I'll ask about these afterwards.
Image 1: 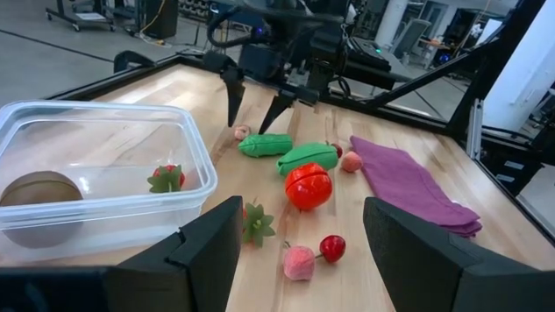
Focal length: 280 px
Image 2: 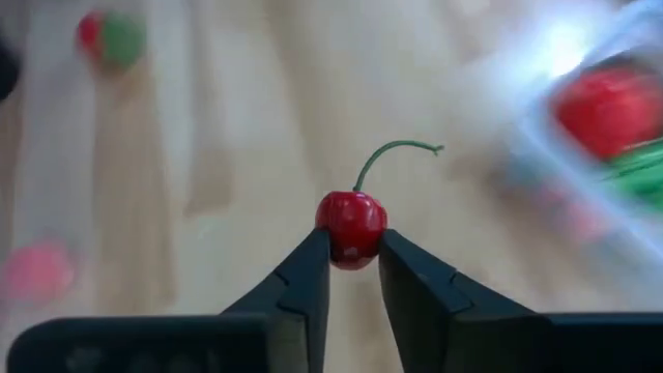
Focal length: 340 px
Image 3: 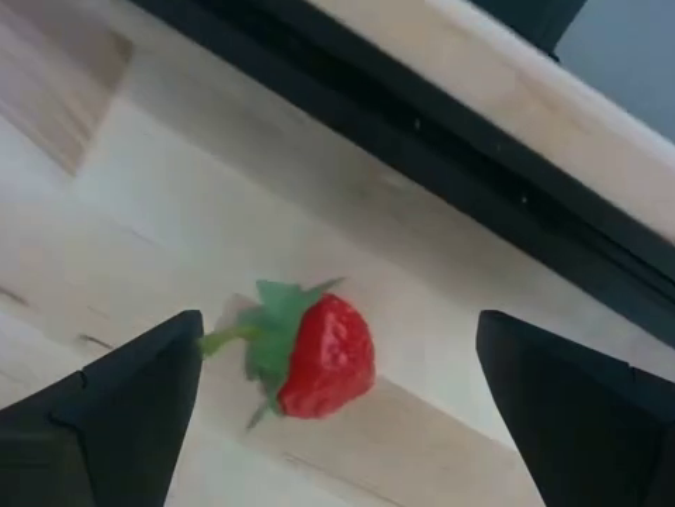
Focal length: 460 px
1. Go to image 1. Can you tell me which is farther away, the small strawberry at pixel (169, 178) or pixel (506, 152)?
Farther: pixel (506, 152)
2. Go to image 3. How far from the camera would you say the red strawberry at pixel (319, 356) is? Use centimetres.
Roughly 13.7cm.
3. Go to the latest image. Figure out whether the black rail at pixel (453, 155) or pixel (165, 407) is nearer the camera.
Looks like pixel (165, 407).
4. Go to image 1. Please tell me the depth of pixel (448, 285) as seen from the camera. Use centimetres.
Depth: 6.0cm.
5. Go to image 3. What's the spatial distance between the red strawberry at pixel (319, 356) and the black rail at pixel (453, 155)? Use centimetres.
It's about 6.9cm.
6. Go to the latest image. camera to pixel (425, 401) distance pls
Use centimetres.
Estimated at 14.5cm.
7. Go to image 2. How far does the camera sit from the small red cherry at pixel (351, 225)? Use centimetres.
Around 9.8cm.
